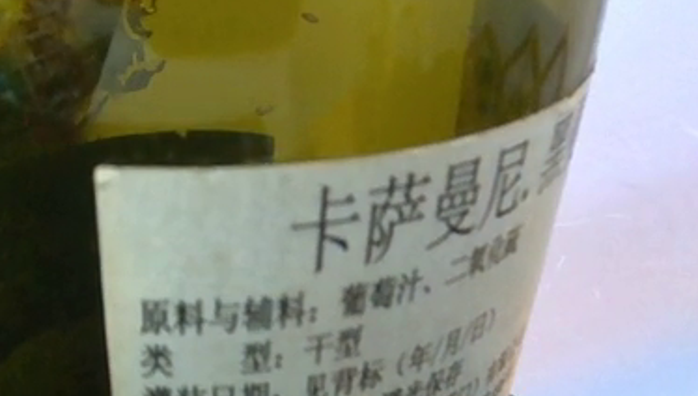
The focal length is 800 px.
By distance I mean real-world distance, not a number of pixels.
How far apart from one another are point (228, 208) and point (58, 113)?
15mm

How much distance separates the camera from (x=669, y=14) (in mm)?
658

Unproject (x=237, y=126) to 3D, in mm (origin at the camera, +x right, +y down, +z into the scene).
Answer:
(-9, -5, 62)

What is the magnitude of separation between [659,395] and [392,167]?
2.540 feet

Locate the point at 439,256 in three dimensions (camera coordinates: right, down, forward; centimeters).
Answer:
(0.8, 0.5, 7.2)

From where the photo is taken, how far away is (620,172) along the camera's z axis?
68.9 cm

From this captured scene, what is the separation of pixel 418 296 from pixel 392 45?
0.071ft

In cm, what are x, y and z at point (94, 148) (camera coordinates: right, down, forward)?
(-2.0, -0.4, 6.1)

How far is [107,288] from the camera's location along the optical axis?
64mm

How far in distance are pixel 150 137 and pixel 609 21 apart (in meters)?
0.636

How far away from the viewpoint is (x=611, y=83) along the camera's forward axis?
0.664 meters

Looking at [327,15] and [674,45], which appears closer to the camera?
[327,15]

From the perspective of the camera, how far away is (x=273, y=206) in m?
0.063

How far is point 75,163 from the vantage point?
6.1 cm

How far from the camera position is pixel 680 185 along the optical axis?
27.76 inches

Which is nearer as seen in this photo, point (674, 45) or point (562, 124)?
point (562, 124)

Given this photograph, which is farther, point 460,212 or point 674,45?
point 674,45

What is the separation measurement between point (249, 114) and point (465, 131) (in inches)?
0.75

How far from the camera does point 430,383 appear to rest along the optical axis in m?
0.077

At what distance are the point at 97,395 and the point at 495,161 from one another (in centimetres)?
4.0

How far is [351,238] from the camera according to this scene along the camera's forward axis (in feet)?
0.218
